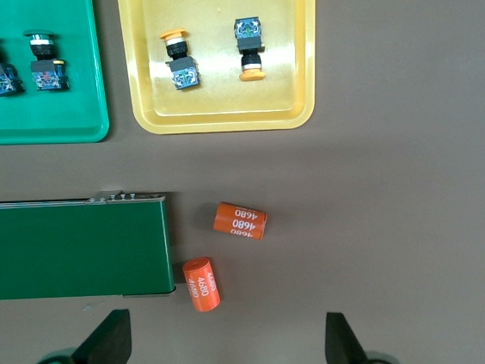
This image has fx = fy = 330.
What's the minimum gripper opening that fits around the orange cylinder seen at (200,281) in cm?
around 4.4 centimetres
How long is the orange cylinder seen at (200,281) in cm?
around 8.7 centimetres
